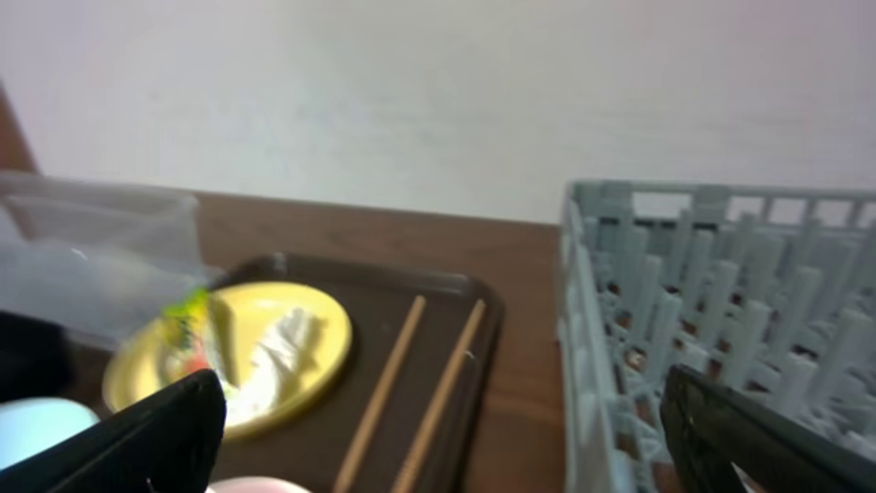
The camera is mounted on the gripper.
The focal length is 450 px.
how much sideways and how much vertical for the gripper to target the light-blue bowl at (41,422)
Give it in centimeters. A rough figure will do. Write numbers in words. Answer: Twenty-five centimetres to the left; fifteen centimetres down.
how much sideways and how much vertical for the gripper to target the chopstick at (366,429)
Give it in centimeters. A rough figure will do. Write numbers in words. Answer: Five centimetres to the left; eighteen centimetres down.
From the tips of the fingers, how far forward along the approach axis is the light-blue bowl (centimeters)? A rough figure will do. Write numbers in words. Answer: Thirteen centimetres.
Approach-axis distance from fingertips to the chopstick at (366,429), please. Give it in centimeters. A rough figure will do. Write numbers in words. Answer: Sixteen centimetres.
